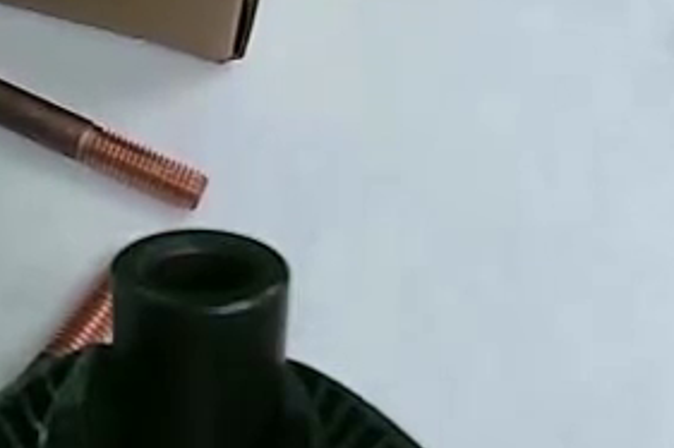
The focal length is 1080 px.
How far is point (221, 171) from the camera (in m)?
0.26
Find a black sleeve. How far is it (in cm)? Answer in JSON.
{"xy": [202, 370], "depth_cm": 12.1}
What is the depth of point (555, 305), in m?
0.25
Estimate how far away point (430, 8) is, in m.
0.28
